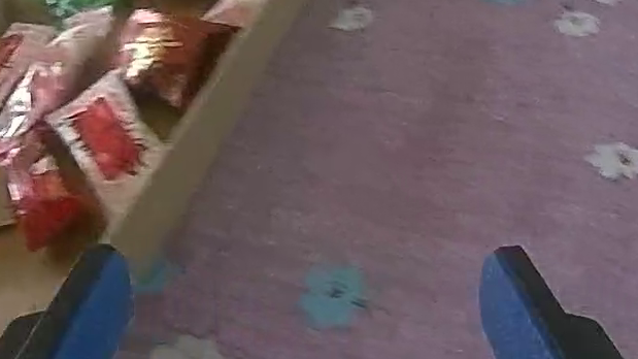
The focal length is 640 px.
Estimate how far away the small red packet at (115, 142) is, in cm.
25.8
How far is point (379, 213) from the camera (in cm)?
21.6
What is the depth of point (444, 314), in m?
0.182
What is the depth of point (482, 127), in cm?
23.5
